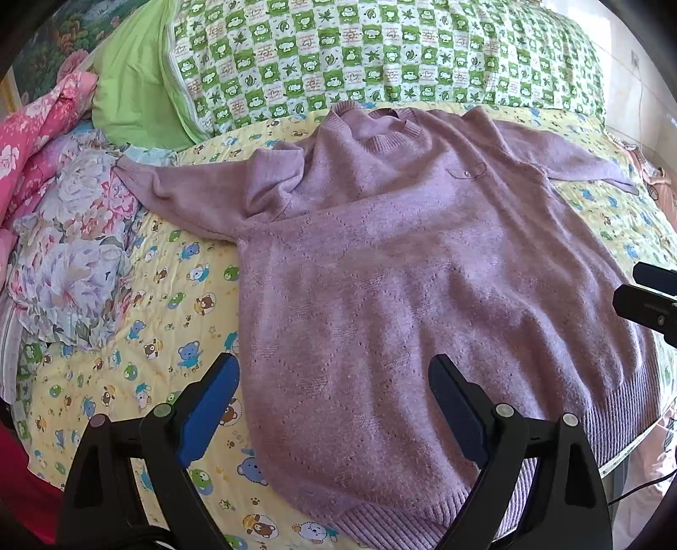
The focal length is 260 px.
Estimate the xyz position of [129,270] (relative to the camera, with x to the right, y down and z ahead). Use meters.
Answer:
(-0.343, -0.026, 0.338)

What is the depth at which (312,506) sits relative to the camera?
0.137 m

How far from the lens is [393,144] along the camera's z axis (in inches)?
14.02

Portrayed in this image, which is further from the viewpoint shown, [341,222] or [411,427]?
[341,222]

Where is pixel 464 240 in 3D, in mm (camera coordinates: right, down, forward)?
(145, -50, 261)

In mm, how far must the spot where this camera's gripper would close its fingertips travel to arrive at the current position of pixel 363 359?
81

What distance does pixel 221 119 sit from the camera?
43.1 cm

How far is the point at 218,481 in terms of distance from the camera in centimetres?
16.2

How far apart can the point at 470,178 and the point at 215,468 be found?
18.39 inches

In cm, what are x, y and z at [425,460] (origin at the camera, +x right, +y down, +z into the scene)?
(6.1, 11.7, 13.7)

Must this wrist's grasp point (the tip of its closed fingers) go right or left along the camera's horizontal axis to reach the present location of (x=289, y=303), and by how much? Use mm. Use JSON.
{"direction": "left", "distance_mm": 42}

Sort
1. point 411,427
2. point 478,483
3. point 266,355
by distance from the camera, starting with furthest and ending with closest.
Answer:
point 266,355 → point 411,427 → point 478,483

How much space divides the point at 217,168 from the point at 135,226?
0.197 m

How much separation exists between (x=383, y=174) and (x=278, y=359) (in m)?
0.269

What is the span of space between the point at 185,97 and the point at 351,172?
0.395 metres

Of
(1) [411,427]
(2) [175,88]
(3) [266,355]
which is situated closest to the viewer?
(1) [411,427]

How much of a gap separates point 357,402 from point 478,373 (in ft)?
0.338

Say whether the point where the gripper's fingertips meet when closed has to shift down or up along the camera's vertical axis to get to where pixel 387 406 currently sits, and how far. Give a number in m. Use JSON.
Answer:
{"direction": "down", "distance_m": 0.055}

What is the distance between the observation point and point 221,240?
12.42 inches

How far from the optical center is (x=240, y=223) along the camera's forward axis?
12.30 inches

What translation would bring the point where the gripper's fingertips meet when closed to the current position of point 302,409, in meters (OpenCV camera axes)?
(-0.023, 0.057, 0.045)

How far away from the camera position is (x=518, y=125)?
1.117 feet

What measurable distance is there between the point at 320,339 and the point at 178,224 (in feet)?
1.017

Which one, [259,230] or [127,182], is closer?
[259,230]

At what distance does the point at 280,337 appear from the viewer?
223mm

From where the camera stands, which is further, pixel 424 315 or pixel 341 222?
pixel 341 222

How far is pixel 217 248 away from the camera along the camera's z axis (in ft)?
1.073
